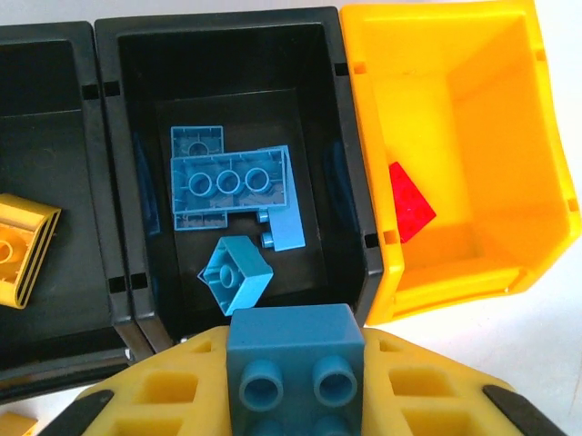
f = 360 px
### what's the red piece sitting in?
the yellow-orange bin

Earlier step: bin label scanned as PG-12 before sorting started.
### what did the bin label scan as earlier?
The bin label scanned as PG-12.

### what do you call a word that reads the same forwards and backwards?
It's called a palindrome.

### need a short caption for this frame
Gripper holding a brick above sorting bins

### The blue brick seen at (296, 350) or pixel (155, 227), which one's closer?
The blue brick seen at (296, 350)

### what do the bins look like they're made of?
plastic

